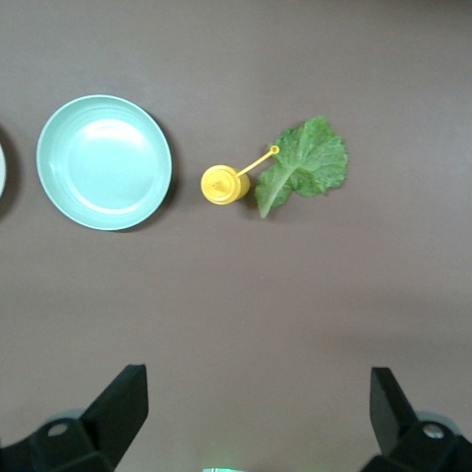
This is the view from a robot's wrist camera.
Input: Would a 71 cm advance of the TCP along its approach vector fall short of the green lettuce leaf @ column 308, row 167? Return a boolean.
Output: False
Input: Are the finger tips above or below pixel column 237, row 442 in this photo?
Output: Above.
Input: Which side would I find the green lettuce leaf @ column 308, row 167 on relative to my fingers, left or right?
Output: Right.
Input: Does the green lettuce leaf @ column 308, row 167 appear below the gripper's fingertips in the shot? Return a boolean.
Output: False.
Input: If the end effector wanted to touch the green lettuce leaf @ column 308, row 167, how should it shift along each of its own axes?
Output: 4.6 cm to the right / 11.7 cm up / 42.9 cm forward.
